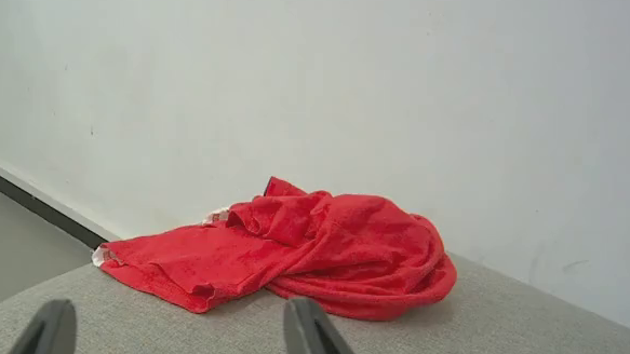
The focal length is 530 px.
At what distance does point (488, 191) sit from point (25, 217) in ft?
3.44

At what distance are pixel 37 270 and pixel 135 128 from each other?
1.186 ft

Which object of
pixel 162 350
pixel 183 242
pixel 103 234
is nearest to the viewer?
pixel 162 350

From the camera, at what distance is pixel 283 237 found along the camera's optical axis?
42.8cm

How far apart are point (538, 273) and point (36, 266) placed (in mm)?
905

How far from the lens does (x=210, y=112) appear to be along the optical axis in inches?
35.86

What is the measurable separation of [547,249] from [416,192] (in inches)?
6.68

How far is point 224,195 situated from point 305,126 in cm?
20.0

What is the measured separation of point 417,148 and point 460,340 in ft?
1.29

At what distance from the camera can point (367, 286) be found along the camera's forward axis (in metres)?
0.40

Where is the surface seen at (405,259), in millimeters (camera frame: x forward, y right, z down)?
(420, 66, 63)

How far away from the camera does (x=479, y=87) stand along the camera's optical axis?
717mm

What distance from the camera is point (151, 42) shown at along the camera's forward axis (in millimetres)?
943

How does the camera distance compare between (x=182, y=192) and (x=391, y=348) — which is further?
(x=182, y=192)

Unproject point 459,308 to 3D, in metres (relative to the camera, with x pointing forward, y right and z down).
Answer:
(0.458, 0.115, 0.108)

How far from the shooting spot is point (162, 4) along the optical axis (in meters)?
0.92

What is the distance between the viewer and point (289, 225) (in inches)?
16.96

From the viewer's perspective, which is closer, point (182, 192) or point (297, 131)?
point (297, 131)

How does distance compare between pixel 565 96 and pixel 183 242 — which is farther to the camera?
pixel 565 96

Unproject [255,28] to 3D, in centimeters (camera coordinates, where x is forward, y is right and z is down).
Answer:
(84.3, -9.3, -22.5)

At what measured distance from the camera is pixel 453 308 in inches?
17.88

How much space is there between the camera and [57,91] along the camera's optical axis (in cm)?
109.2

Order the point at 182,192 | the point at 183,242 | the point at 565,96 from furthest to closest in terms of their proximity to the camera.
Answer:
1. the point at 182,192
2. the point at 565,96
3. the point at 183,242
